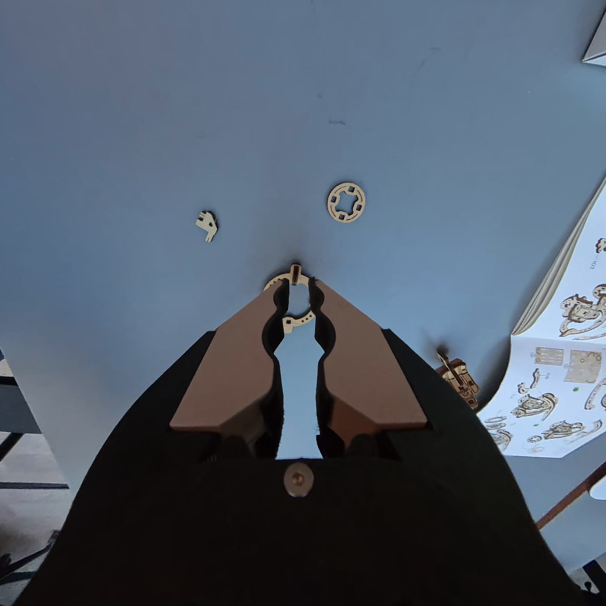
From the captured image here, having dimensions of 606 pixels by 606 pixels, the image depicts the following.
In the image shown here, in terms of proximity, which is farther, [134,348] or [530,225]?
[134,348]

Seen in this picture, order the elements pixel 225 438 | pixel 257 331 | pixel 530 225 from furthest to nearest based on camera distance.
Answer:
pixel 530 225
pixel 257 331
pixel 225 438

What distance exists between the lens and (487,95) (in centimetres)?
12.8

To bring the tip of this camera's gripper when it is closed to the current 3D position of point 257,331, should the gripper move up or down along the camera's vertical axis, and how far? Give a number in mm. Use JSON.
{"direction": "down", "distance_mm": 24}

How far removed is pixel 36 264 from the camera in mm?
157

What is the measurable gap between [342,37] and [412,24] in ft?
0.104

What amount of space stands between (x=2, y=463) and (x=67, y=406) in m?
1.908

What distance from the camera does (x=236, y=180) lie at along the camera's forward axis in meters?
0.141

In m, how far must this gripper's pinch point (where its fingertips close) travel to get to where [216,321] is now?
0.072

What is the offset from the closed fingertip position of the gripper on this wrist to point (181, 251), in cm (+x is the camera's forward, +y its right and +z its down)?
(0.5, -7.4, -1.9)

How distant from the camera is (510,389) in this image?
8.04 inches

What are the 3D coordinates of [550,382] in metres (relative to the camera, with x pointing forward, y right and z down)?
(0.203, 0.198, 0.063)

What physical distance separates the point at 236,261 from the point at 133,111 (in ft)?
0.287

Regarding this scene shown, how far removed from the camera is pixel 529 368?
0.199 meters

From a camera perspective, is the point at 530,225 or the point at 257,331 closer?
the point at 257,331

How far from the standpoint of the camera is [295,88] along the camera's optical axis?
0.123 meters

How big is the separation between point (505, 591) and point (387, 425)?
30mm

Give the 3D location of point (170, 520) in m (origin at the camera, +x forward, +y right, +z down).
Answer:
(0.045, -0.023, 0.038)

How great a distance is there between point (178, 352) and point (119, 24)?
0.590 feet

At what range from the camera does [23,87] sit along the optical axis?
4.69 inches

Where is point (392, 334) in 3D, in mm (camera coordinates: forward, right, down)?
(93, 33, 11)

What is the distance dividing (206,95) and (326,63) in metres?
0.059

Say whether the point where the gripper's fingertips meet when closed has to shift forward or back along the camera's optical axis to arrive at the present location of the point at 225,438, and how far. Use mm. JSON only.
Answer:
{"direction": "back", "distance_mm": 91}

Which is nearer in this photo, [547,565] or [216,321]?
[547,565]

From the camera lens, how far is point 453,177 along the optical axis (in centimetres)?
14.5

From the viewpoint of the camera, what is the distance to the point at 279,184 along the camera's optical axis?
0.143m

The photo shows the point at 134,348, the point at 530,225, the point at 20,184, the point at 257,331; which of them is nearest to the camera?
the point at 257,331
